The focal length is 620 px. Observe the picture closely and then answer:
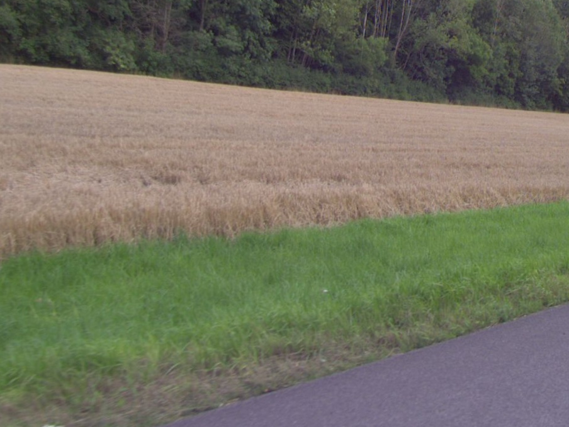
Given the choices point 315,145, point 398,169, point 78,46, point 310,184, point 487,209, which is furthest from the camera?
point 78,46

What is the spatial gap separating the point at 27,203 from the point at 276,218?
3.72 meters

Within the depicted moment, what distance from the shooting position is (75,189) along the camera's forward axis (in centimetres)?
993

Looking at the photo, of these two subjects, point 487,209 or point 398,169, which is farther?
point 398,169

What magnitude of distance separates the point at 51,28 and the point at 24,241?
50.9 m

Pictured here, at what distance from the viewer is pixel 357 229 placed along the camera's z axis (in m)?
10.0

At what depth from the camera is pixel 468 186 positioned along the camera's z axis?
46.2 ft

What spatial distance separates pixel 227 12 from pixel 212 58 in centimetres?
697

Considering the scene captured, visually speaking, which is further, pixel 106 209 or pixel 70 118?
pixel 70 118

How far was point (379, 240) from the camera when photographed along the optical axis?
31.0 ft

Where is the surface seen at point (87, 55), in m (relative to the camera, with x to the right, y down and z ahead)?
(-16.79, -13.13, 54.71)

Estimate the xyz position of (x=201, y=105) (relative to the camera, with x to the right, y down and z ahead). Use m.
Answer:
(-4.05, -5.12, 31.01)

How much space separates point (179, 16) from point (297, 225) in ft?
210

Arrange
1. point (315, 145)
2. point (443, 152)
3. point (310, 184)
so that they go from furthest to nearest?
point (443, 152) → point (315, 145) → point (310, 184)

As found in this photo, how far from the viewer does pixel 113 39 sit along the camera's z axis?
189ft

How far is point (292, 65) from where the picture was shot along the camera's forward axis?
73493 mm

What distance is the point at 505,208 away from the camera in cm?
1387

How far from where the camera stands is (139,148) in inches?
589

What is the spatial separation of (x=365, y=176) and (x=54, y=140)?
24.1 feet

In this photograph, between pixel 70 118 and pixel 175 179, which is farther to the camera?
pixel 70 118

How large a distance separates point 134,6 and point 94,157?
5383cm

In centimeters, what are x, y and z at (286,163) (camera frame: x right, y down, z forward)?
(6, -116, 1511)

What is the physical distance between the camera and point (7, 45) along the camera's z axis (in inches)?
2134
